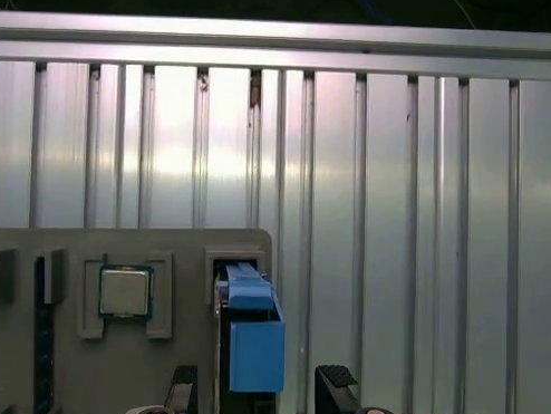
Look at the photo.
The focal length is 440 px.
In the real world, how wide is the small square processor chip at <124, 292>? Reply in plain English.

To fit around the small square processor chip at <124, 292>, the fingers should spread 34 mm.

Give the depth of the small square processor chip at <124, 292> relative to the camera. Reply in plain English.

The image puts the small square processor chip at <124, 292> at a depth of 303 mm.

